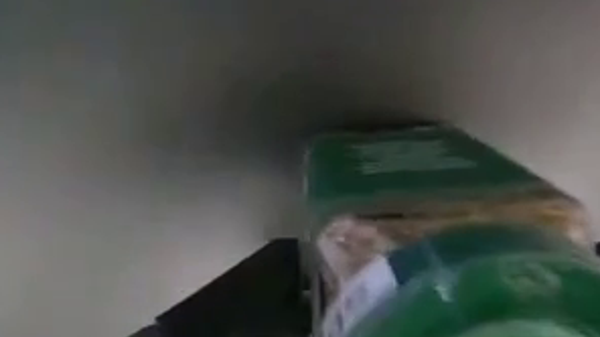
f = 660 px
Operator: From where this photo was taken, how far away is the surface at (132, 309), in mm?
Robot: around 178 mm
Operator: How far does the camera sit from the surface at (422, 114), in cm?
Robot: around 17.0 cm
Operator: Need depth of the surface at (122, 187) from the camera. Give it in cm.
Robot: around 17.3 cm
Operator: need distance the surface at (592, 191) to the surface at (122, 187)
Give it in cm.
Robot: around 12.5 cm
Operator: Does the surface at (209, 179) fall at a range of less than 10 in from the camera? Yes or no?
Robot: yes
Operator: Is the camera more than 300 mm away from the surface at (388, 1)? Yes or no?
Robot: no
